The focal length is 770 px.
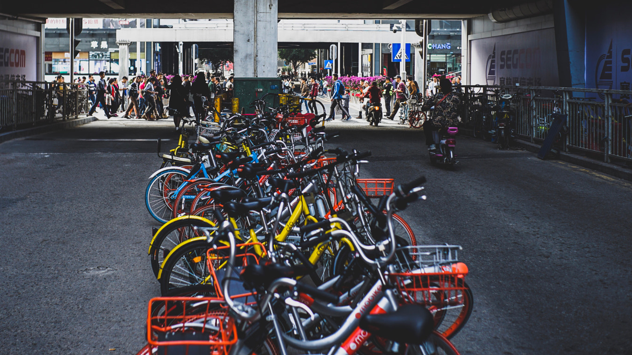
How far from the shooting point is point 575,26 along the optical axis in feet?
68.9

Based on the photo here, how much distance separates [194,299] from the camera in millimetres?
3453

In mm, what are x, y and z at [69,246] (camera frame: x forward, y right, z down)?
(7635, -2485, 706)

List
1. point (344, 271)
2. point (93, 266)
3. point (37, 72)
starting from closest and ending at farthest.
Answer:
point (344, 271), point (93, 266), point (37, 72)

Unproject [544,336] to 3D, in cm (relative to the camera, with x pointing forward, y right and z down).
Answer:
(528, 150, 105)

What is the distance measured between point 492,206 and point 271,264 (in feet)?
24.9

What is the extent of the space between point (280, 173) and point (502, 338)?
2.17m

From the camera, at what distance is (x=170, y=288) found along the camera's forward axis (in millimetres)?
5049

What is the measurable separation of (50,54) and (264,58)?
48707 millimetres

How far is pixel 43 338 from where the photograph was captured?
5.00 meters

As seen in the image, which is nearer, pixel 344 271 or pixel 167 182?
pixel 344 271

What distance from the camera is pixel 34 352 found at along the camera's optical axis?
473 cm

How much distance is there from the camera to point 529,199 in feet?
35.7

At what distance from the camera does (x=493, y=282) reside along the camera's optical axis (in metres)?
6.57

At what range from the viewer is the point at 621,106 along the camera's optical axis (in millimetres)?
13330

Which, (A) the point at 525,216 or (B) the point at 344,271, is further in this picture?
(A) the point at 525,216

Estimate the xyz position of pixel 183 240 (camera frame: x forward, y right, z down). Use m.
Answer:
(5.68, -0.99, 0.47)

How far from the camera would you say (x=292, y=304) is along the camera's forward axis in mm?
3204

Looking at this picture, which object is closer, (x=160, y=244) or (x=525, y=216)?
(x=160, y=244)

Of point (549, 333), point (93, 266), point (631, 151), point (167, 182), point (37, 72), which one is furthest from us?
point (37, 72)

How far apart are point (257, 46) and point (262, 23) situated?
27.0 inches

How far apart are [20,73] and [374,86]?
1283cm

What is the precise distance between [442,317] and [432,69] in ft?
216
